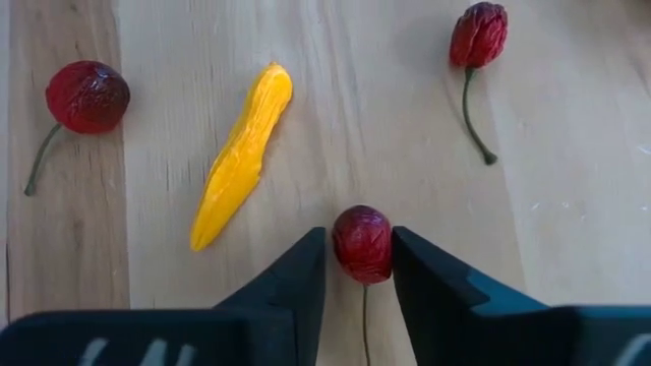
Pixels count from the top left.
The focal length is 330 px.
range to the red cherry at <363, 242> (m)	0.10
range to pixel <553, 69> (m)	0.11
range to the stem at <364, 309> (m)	0.11
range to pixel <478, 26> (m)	0.10
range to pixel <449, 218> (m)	0.11
